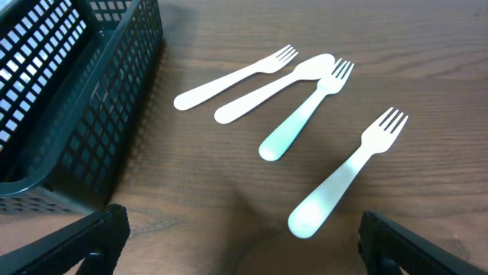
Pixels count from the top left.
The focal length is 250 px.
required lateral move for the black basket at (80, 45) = left
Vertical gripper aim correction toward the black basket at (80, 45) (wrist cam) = up
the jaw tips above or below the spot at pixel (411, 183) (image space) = below
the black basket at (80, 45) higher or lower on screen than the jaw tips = higher
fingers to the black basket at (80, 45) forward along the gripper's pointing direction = 27.0cm
